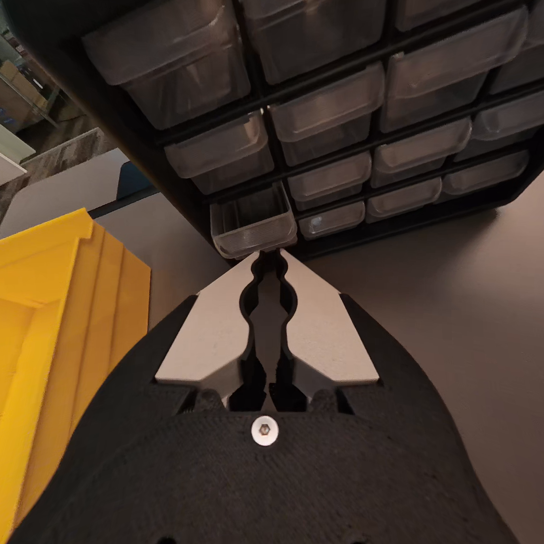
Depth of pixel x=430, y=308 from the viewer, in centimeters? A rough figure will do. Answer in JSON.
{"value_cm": 20}
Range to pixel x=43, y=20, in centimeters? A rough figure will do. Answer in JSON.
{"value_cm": 7}
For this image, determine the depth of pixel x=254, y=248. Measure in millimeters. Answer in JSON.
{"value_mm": 150}
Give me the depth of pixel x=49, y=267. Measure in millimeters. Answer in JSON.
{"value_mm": 261}
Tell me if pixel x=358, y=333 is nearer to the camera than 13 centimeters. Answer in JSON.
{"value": true}
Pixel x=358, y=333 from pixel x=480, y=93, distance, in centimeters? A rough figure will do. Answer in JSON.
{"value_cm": 16}
